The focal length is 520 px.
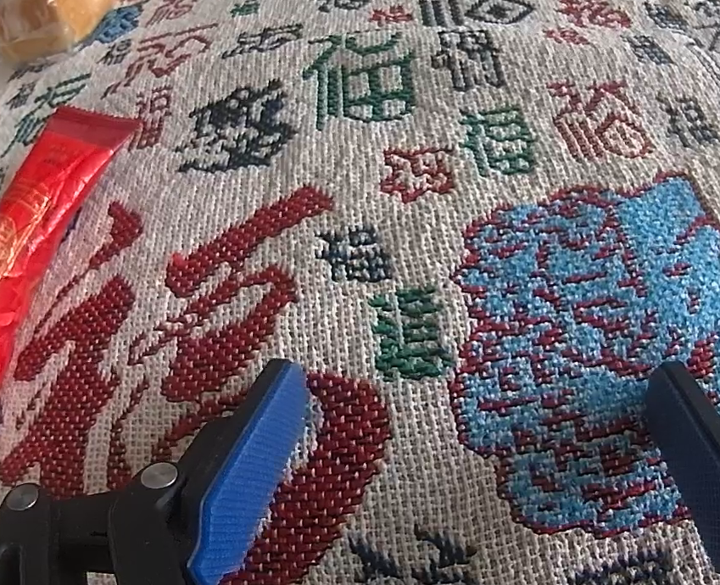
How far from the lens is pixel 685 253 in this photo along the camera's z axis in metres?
0.123

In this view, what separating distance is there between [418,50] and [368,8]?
55 millimetres

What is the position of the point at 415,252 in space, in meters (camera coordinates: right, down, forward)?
(0.015, -0.011, 0.141)

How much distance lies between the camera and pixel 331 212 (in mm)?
152

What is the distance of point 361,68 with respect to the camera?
0.185 m

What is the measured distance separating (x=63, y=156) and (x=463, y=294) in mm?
144

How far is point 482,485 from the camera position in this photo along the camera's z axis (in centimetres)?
10.6

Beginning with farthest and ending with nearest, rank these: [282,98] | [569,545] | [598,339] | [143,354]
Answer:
[282,98] > [143,354] > [598,339] > [569,545]

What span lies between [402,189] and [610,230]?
6.2 cm

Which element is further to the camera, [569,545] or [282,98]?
[282,98]

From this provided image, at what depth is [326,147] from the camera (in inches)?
6.69

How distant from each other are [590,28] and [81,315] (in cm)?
22.4

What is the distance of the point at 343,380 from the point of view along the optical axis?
126 mm

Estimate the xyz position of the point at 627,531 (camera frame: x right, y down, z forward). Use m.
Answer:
(0.054, 0.053, 0.093)

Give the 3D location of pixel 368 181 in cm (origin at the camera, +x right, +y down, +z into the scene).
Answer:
(0.2, -3.4, 15.8)

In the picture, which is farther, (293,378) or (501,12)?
(501,12)

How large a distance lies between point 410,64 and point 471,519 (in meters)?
0.154

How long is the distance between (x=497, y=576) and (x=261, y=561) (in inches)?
2.00

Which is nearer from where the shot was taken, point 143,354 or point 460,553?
point 460,553

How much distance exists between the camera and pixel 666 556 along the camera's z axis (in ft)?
0.288

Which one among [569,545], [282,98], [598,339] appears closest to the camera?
[569,545]

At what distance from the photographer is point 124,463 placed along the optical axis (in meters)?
0.124

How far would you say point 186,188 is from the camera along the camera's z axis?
6.72 inches
